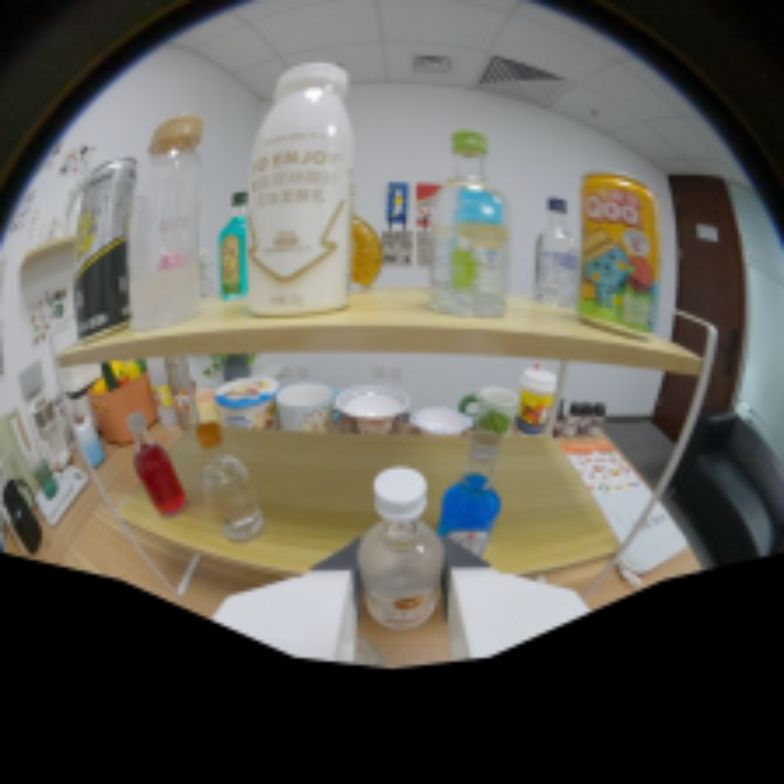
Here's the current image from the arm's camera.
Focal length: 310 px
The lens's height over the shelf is 19.2cm.
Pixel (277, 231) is 20.9cm above the shelf.
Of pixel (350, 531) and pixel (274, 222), pixel (274, 222) is higher.
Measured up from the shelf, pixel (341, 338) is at 16.4cm.
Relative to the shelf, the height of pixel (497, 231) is 21.1cm.
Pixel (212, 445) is 8.7cm above the shelf.
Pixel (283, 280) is 18.7cm above the shelf.
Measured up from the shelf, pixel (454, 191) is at 22.9cm.
